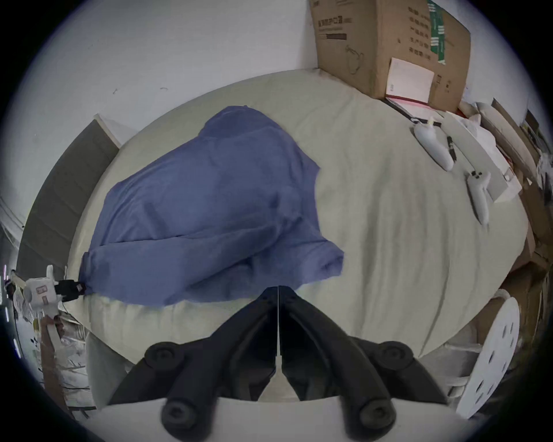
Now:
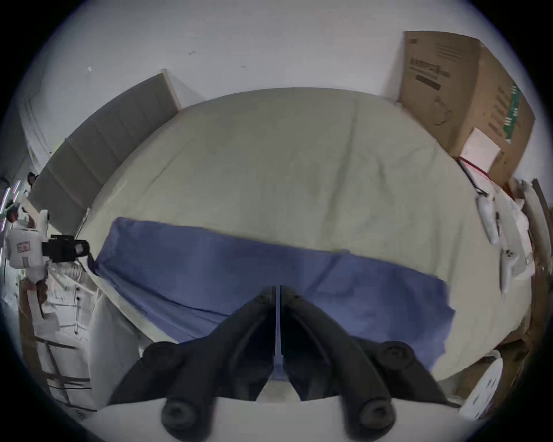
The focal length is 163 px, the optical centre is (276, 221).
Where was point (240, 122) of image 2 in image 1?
[160, 144]
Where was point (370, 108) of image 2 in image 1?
[281, 84]
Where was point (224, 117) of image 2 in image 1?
[150, 144]
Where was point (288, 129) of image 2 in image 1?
[194, 136]
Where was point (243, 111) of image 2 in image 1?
[164, 132]
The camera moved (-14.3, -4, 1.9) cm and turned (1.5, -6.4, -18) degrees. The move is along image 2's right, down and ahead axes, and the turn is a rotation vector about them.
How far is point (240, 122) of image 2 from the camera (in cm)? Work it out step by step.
Match in image 1: (160, 144)
Lens distortion: too large to triangulate
Estimated depth: about 48.6 cm
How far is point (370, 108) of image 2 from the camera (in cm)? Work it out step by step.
Match in image 1: (281, 84)
Lens distortion: too large to triangulate
Estimated depth: about 49.8 cm
